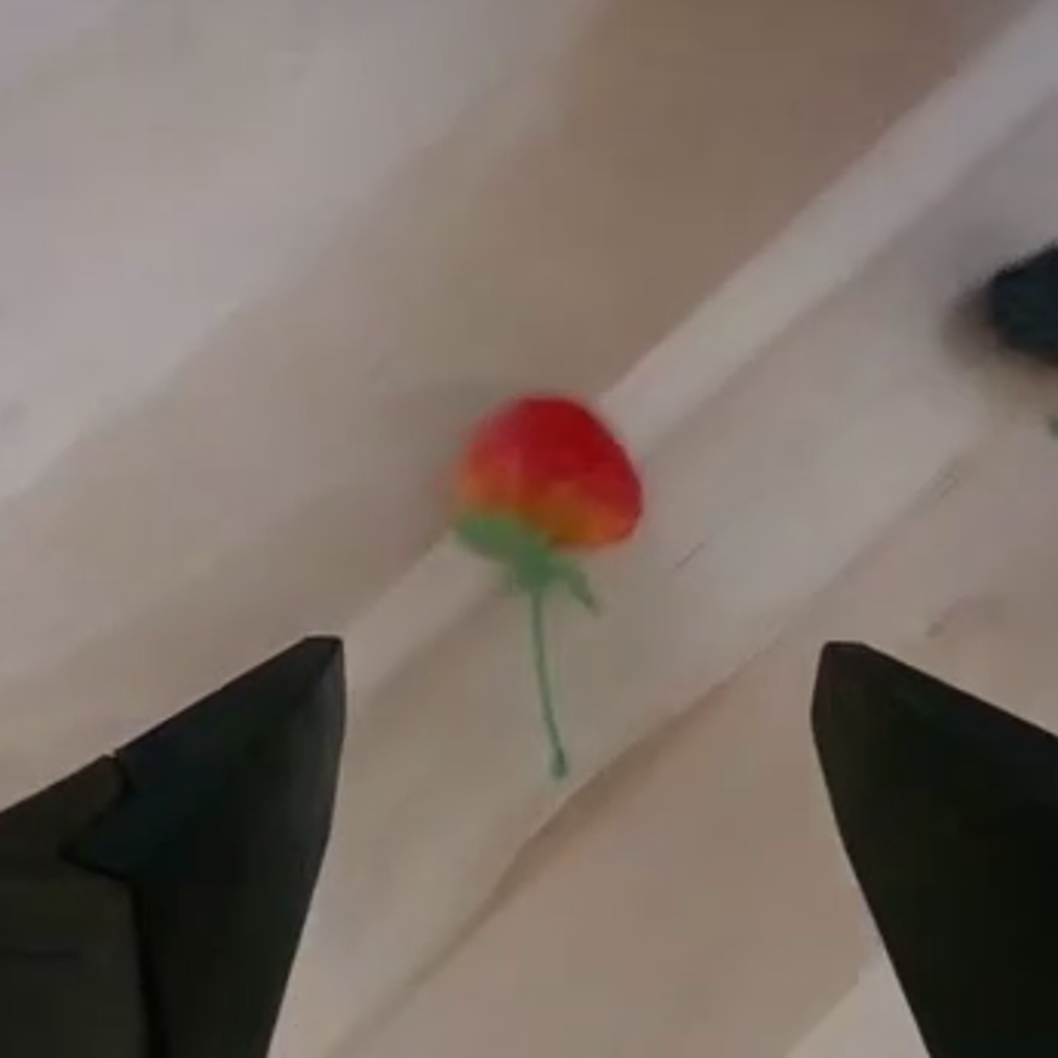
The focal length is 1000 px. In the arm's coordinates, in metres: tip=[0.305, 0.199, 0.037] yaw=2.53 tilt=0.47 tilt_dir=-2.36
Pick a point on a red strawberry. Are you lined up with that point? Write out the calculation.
Red strawberry: pixel (547, 479)
Where the gripper would land: (518, 673)
Error right in the image ~ 0.002 m
Error up in the image ~ 0.027 m
Image right, in the arm's axes = (cos(yaw), sin(yaw)) = (cos(2.53), sin(2.53)) = (-0.819, 0.574)
Image up, in the arm's axes = (-sin(yaw), cos(yaw)) = (-0.574, -0.819)
Move = error right * image right + error up * image up = 0.002 * (-0.819, 0.574) + 0.027 * (-0.574, -0.819) = (-0.017, -0.021) m
Target = tip + move = (0.305, 0.199) + (-0.017, -0.021) = (0.288, 0.178) m
Distance to move = sqrt((-0.017)**2 + (-0.021)**2) = 0.027 m
Lined up (within 0.02 m)? 0.027 >= 0.02, so no
